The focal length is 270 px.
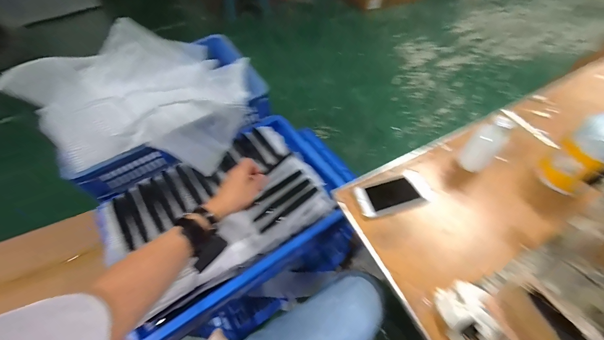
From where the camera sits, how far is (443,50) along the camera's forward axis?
82.66 inches

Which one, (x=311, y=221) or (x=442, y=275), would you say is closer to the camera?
(x=442, y=275)

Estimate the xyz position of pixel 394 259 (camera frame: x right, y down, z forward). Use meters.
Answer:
(0.190, 0.185, 0.560)

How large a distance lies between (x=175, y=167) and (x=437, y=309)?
710mm

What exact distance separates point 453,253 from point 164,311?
60.4cm

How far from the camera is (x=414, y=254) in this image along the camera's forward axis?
0.561 meters

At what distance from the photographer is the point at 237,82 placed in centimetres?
105.6

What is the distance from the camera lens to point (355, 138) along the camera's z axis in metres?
1.644

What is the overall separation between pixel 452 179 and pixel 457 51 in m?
1.873

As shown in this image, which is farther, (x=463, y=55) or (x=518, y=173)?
(x=463, y=55)

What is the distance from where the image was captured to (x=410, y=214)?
0.591 m

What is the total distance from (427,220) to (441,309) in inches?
6.84

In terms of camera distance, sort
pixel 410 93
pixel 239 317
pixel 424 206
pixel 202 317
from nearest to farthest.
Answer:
pixel 424 206
pixel 202 317
pixel 239 317
pixel 410 93

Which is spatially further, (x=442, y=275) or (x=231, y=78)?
(x=231, y=78)

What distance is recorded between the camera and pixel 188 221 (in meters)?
0.474

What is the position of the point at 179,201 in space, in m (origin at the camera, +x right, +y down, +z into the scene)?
(-0.322, 0.084, 0.716)

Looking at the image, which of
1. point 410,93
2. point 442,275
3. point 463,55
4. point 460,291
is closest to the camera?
point 460,291

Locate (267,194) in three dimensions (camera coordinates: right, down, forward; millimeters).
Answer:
(-88, 62, 695)

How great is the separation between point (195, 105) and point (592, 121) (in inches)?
33.68

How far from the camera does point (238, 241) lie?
625 mm

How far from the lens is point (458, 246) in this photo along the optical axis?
554 mm

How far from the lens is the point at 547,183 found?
61.2 cm

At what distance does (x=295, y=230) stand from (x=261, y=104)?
1.397ft
